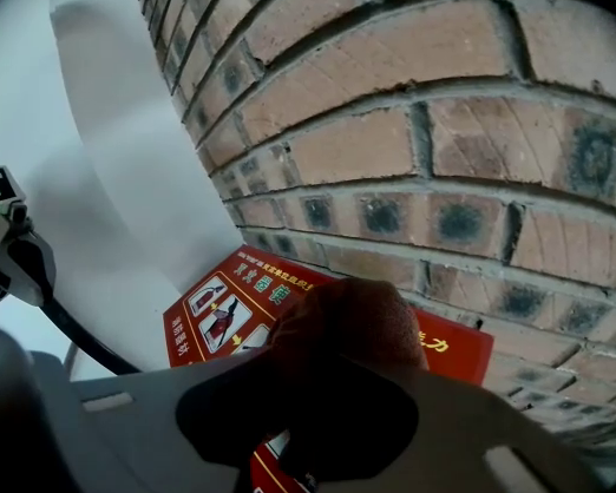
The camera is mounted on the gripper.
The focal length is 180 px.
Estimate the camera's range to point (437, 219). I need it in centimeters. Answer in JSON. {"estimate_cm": 11.9}
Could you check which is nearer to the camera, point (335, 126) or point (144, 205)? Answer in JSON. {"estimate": "point (335, 126)"}
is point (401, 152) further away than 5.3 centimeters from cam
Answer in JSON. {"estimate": true}
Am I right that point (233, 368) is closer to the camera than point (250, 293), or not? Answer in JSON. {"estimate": true}
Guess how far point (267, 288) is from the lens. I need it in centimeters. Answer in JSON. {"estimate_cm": 20.2}
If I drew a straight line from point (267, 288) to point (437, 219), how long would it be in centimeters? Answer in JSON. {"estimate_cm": 18.2}
